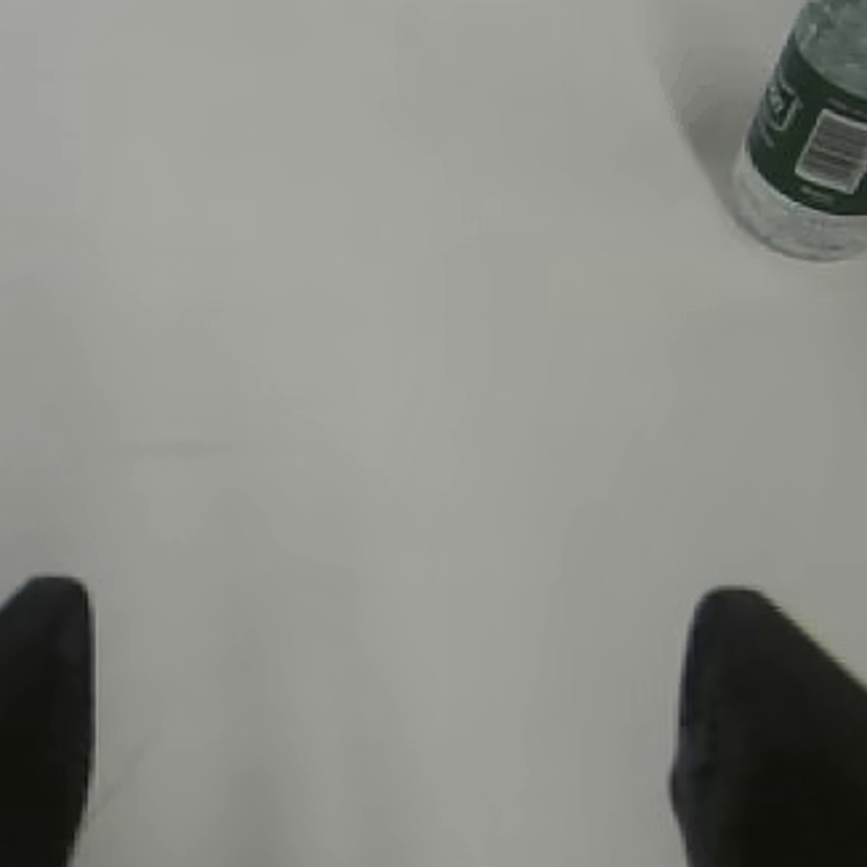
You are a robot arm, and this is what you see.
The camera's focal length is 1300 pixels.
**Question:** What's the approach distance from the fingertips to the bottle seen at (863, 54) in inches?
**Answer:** 11.8

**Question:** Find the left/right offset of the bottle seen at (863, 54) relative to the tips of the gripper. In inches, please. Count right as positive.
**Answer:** 5.6

